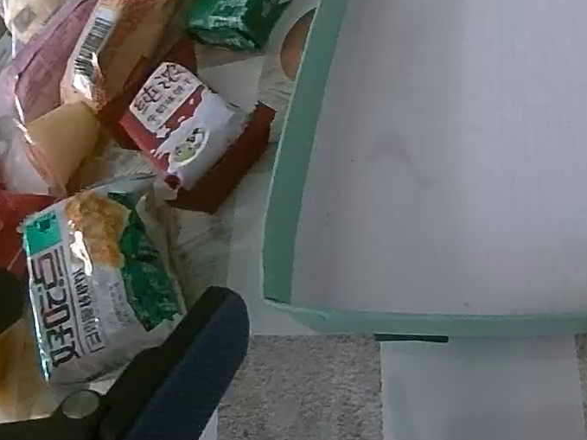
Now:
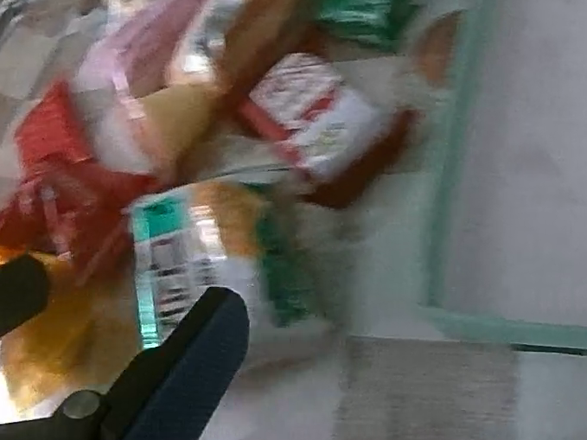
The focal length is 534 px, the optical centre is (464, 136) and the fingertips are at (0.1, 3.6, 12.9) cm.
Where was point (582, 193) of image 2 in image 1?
[441, 177]
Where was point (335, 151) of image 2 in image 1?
[195, 156]
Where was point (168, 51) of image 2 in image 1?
[59, 71]
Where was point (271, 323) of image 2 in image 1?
[140, 327]
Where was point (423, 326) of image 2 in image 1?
[287, 321]
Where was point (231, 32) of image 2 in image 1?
[104, 49]
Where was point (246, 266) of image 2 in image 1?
[112, 273]
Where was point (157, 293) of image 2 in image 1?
[45, 306]
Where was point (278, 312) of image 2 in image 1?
[145, 315]
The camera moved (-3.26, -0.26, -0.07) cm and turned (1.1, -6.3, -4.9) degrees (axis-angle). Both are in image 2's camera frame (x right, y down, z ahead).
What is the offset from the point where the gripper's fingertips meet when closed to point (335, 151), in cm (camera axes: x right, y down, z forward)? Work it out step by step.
In image 1: (195, 156)
Lens distortion: too large to triangulate
Estimated depth ≈ 19.3 cm
Right of the camera = (x - centre x) · depth / focal length = (335 - 464) · 19.3 / 534 = -4.7 cm
Down from the camera = (y - centre y) · depth / focal length = (151 - 136) · 19.3 / 534 = 0.5 cm
Offset = (right, down, depth) - fingertips = (-4.7, 0.5, 19.3) - (0.1, 3.6, 12.9) = (-4.8, -3.1, 6.4) cm
Between the fingers? no
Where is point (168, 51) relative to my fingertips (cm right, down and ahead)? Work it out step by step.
In image 1: (59, 71)
Lens distortion: too large to triangulate
Estimated depth ≈ 25.8 cm
Right of the camera ≈ -16.3 cm
Down from the camera ≈ -4.7 cm
Offset = (right, down, depth) - fingertips = (-16.3, -4.7, 25.8) - (0.1, 3.6, 12.9) = (-16.4, -8.3, 12.9) cm
Between the fingers? no
